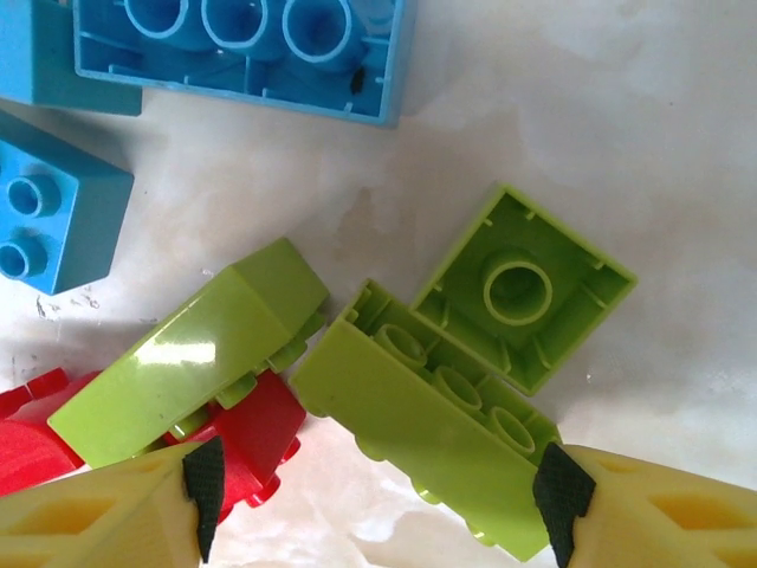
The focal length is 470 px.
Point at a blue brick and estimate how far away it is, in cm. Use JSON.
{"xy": [64, 198], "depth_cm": 10.6}
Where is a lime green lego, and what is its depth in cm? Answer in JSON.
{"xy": [421, 405], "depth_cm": 9.7}
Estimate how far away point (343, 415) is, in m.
0.100
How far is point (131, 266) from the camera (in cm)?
12.8
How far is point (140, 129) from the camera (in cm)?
11.7
